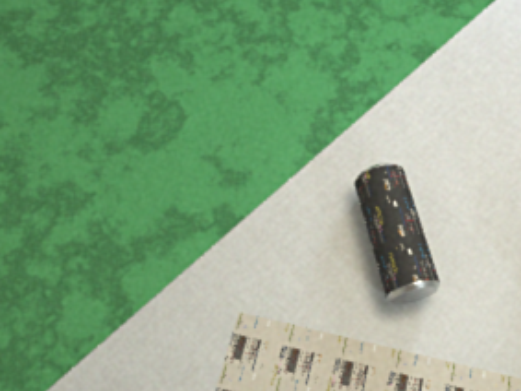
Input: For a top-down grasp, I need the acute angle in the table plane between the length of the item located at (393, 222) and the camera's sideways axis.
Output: around 80°
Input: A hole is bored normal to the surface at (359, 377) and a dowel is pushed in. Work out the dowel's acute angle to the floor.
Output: around 90°
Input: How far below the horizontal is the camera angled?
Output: around 63°
